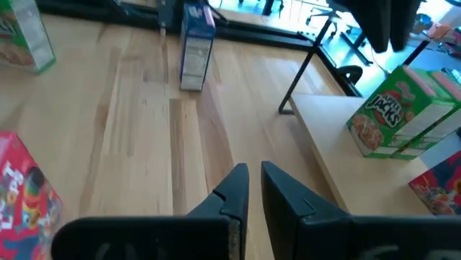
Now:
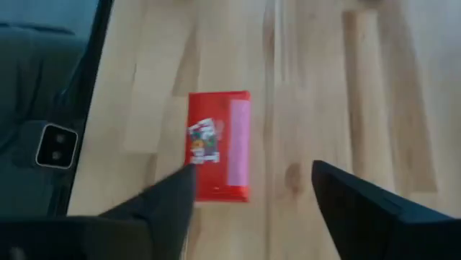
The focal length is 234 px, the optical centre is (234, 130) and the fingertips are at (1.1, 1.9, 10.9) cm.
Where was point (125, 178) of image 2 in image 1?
out of view
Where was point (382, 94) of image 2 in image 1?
[200, 155]
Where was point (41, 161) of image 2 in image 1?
out of view
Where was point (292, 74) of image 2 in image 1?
[122, 145]
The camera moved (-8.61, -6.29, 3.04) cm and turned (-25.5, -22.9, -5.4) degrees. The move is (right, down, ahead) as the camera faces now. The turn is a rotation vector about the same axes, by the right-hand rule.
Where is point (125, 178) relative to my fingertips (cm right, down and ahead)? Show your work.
Match in image 1: out of view, so can't triangulate
Depth: about 26.4 cm
Right of the camera = (x - centre x) * depth / focal length = (125 - 234) * 26.4 / 234 = -12.3 cm
Down from the camera = (y - centre y) * depth / focal length = (178 - 130) * 26.4 / 234 = 5.4 cm
Offset = (right, down, depth) - fingertips = (-12.3, 5.4, 26.4) - (1.1, 1.9, 10.9) = (-13.4, 3.5, 15.5) cm
Between the fingers? no
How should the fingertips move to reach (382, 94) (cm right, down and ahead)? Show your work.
Match in image 1: (200, 155)
Lens distortion: small
Without the rotation = (200, 155) rotated by (25.5, 22.9, 5.4) degrees = (300, 47)
Shift in x = 300 - 382 = -82 px
Pixels from centre = 300 - 234 = 66 px
Depth = (focal length * move right - pixels from centre * move ahead) / shift = (234 * (-8.61) - 66 * 3.04) / (-82) = (-2014.74 - 200.64) / (-82) = -2215.38 / (-82) = 27.0 cm
Right of the camera = (x - centre x) * depth / focal length = (382 - 234) * 27.0 / 234 = 17.1 cm
Down from the camera = (y - centre y) * depth / focal length = (94 - 130) * 27.0 / 234 = -4.2 cm
Offset = (right, down, depth) - fingertips = (17.1, -4.2, 27.0) - (1.1, 1.9, 10.9) = (16.0, -6.1, 16.1) cm
Between the fingers? no
